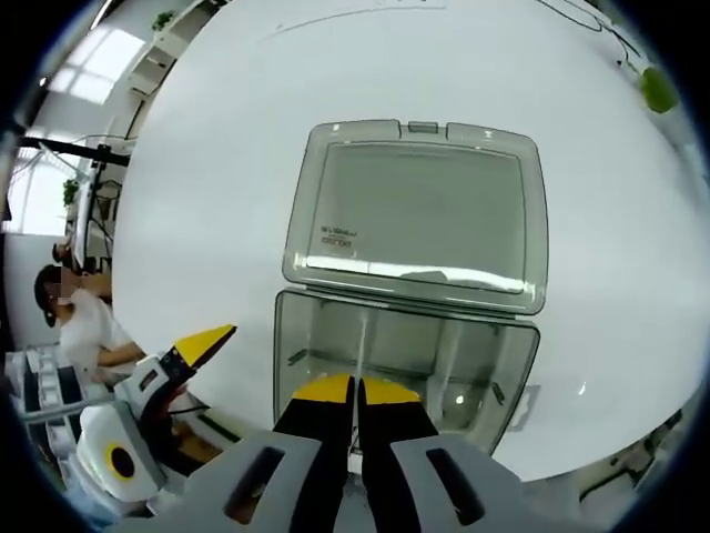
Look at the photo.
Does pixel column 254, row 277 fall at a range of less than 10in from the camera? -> Yes
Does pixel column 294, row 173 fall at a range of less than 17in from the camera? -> Yes
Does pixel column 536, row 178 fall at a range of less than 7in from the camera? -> Yes
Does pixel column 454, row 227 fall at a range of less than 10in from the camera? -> Yes
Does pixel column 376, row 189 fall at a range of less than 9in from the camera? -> Yes
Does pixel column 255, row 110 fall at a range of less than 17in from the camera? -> Yes
